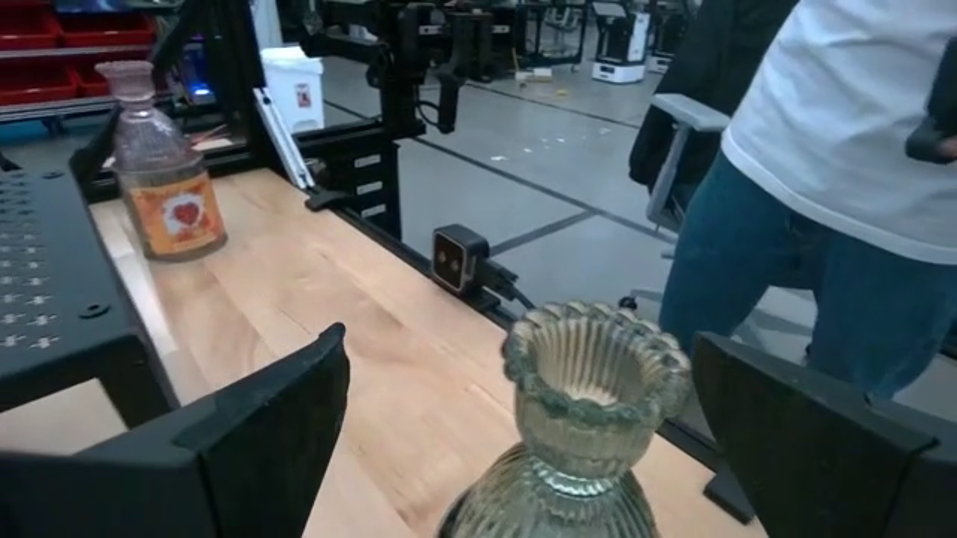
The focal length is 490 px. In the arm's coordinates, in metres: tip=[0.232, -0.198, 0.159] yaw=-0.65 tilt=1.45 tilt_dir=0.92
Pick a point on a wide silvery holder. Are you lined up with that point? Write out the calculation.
Wide silvery holder: at (595, 366)
Where the gripper would land if it went straight down: (527, 358)
Offset right in the picture ≈ 0.017 m
Offset up in the picture ≈ 0.003 m
Picture right, in the arm's axes = (cos(yaw), sin(yaw)) = (cos(-0.65), sin(-0.65)) = (0.796, -0.605)
Picture up, in the arm's axes = (-sin(yaw), cos(yaw)) = (0.605, 0.796)
Move = offset right * picture right + offset up * picture up = 0.017 * (0.796, -0.605) + 0.003 * (0.605, 0.796) = (0.015, -0.008) m
Goal = tip + move = (0.232, -0.198) + (0.015, -0.008) = (0.247, -0.206) m
Length of the move = sqrt(0.015^2 + (-0.008)^2) = 0.017 m
Lined up (within 0.02 m)? 0.017 < 0.02, so yes
